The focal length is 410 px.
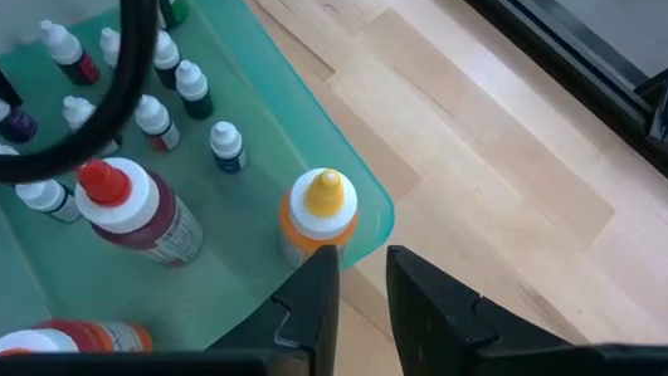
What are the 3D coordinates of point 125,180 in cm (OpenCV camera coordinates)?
(-7.6, -0.3, 14.9)

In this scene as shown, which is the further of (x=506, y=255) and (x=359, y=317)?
(x=506, y=255)

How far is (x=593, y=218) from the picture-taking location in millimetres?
282

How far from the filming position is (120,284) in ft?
0.762

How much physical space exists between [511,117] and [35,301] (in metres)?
0.326

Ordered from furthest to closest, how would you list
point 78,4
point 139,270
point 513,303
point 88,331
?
1. point 78,4
2. point 513,303
3. point 139,270
4. point 88,331

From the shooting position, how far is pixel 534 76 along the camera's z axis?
0.315m

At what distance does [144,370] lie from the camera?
0.115 ft

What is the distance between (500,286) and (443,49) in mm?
177

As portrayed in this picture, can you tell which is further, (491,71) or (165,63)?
(491,71)

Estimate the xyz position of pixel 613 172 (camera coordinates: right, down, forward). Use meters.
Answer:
(0.202, -0.011, 0.296)

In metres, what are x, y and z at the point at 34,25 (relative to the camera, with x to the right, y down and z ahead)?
(-0.203, -0.110, 0.277)

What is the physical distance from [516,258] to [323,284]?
22.2cm

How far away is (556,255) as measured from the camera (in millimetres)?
270

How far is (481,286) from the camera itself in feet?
0.847

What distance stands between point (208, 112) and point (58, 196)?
9.8 cm

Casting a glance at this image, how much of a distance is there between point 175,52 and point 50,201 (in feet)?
0.360

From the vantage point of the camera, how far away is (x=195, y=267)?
24.1 cm

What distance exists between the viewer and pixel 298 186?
162 millimetres

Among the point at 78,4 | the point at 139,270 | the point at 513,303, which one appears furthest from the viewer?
the point at 78,4

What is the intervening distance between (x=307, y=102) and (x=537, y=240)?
180 mm

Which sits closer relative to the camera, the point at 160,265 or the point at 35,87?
the point at 160,265

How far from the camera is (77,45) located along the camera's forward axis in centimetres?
24.2
